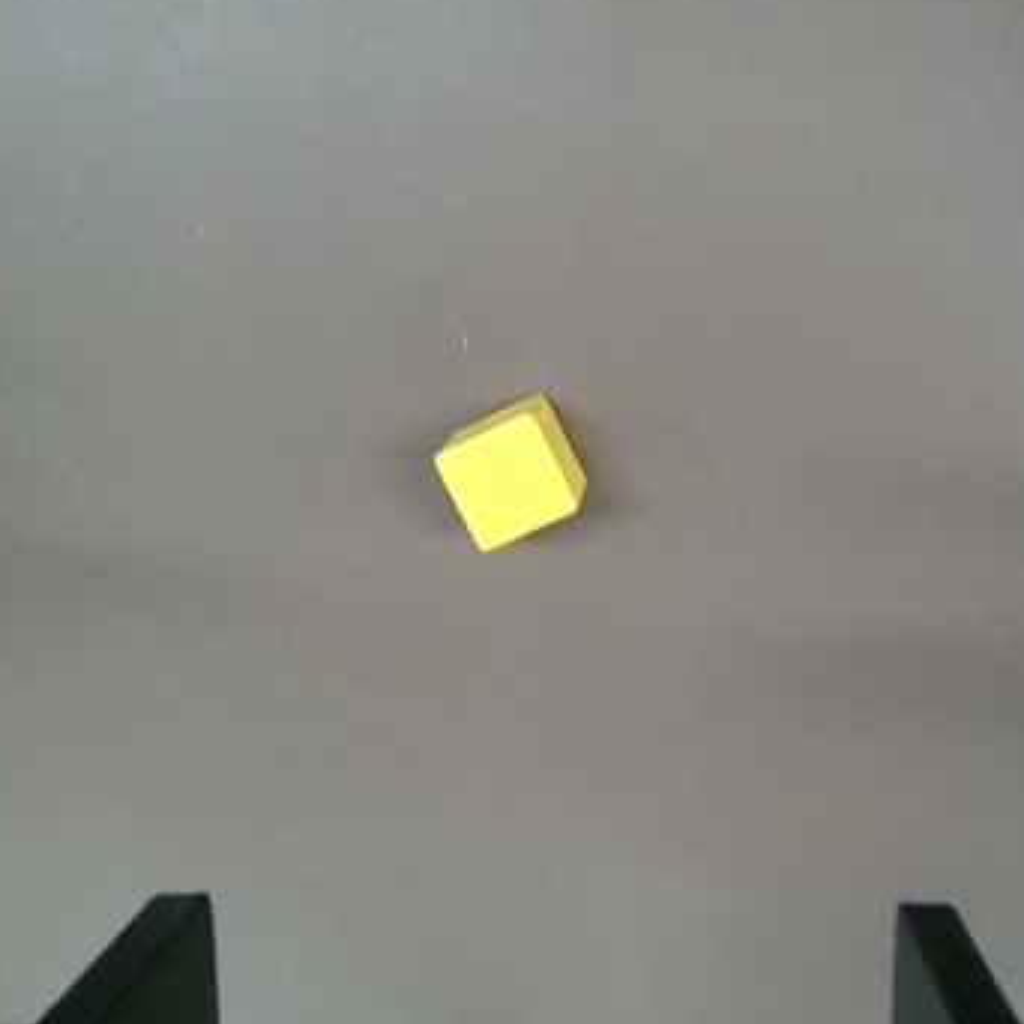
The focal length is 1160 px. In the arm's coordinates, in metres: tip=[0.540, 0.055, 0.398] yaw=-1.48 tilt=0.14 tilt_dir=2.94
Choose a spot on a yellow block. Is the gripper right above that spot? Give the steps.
Yellow block: pixel (510, 474)
Going straight down, the gripper lands at: (646, 423)
Error right in the image: about -0.057 m
Error up in the image: about -0.013 m
Image right, in the arm's axes = (cos(yaw), sin(yaw)) = (cos(-1.48), sin(-1.48)) = (0.091, -0.996)
Image up, in the arm's axes = (-sin(yaw), cos(yaw)) = (0.996, 0.091)
Move = error right * image right + error up * image up = -0.057 * (0.091, -0.996) + (-0.013) * (0.996, 0.091) = (-0.018, 0.056) m
Target = tip + move = (0.540, 0.055) + (-0.018, 0.056) = (0.522, 0.111) m
Length of the move = sqrt((-0.018)^2 + 0.056^2) = 0.059 m
Lined up (within 0.02 m)? 0.059 >= 0.02, so no
